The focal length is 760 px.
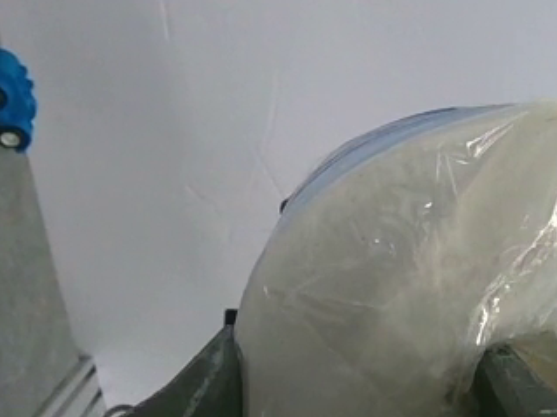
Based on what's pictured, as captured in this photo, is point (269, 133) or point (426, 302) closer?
point (426, 302)

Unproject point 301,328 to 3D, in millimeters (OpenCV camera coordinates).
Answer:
(4, 20, 122)

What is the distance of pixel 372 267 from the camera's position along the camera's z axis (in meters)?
0.119

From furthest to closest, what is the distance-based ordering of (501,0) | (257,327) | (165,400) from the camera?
(501,0) > (257,327) > (165,400)

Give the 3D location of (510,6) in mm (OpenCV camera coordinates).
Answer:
(264, -229, 841)

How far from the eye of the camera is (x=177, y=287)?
0.881m

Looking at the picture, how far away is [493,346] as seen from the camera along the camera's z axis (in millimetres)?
119

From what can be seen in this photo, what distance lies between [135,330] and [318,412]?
2.599 feet

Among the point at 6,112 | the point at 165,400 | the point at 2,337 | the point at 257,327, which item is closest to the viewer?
the point at 165,400

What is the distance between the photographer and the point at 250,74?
85.2cm

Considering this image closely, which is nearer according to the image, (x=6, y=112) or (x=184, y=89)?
(x=6, y=112)

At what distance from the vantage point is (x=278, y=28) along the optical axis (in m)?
0.846

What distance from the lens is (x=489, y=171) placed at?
119mm

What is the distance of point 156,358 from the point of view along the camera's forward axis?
895 millimetres

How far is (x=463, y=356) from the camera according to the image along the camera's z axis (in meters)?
0.119

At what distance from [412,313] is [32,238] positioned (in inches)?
28.66

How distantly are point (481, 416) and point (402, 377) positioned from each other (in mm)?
22

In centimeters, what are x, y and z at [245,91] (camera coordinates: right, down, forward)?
(-3.4, -12.8, 85.4)

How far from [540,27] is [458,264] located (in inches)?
31.66

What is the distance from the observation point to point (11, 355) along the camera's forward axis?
0.693m

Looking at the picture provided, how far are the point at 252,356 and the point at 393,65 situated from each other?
76.0 centimetres

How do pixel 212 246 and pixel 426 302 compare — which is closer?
pixel 426 302

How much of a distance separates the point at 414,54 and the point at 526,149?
0.755 m
